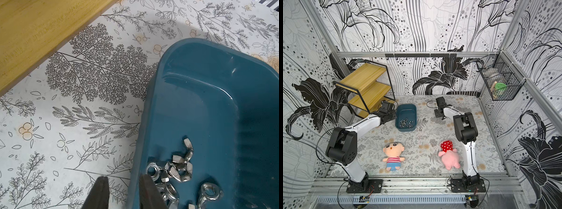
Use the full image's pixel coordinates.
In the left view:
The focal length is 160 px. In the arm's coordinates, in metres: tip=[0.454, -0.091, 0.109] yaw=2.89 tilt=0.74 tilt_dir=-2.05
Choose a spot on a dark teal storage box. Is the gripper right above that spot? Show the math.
Dark teal storage box: pixel (223, 120)
Spot straight below the gripper: (103, 158)
Offset right in the picture ≈ 0.168 m
Offset up in the picture ≈ 0.043 m
Picture right, in the arm's axes = (cos(yaw), sin(yaw)) = (cos(2.89), sin(2.89)) = (-0.969, 0.249)
Picture up, in the arm's axes = (-sin(yaw), cos(yaw)) = (-0.249, -0.969)
Move = offset right * picture right + offset up * picture up = 0.168 * (-0.969, 0.249) + 0.043 * (-0.249, -0.969) = (-0.173, 0.000) m
Goal = tip + move = (0.454, -0.091) + (-0.173, 0.000) = (0.281, -0.091) m
Distance to move = sqrt((-0.173)^2 + 0.000^2) = 0.173 m
Lined up (within 0.02 m)? 0.173 >= 0.02, so no
